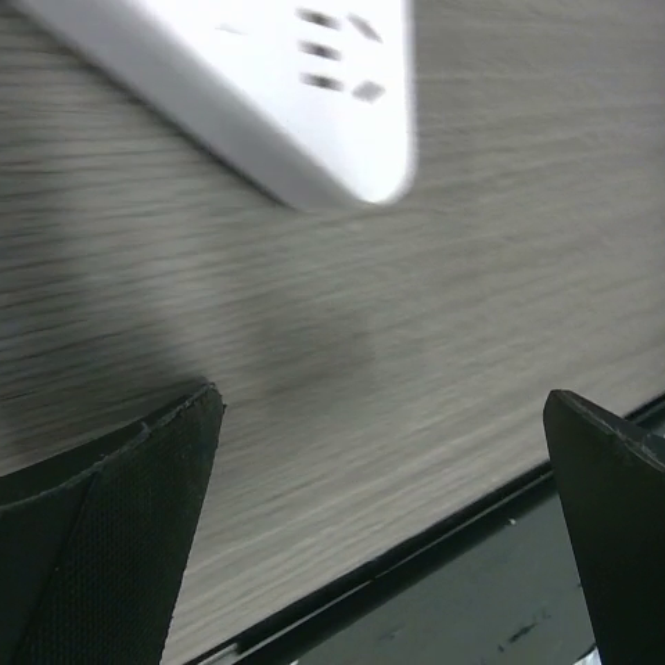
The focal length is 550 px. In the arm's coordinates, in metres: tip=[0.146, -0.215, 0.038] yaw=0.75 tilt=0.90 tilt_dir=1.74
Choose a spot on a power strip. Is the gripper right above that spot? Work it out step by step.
Power strip: at (297, 93)
Going straight down, the gripper lands at: (333, 380)
Gap right in the image ≈ -0.030 m
Gap up in the image ≈ 0.074 m
Image right, in the arm's axes = (cos(yaw), sin(yaw)) = (cos(0.75), sin(0.75)) = (0.732, 0.682)
Image up, in the arm's axes = (-sin(yaw), cos(yaw)) = (-0.682, 0.732)
Move = gap right × image right + gap up × image up = -0.030 × (0.732, 0.682) + 0.074 × (-0.682, 0.732) = (-0.072, 0.034) m
Target = tip + move = (0.146, -0.215) + (-0.072, 0.034) = (0.074, -0.181) m
Distance to move = √((-0.072)² + 0.034²) = 0.080 m
Lined up (within 0.02 m)? 0.080 ≥ 0.02, so no
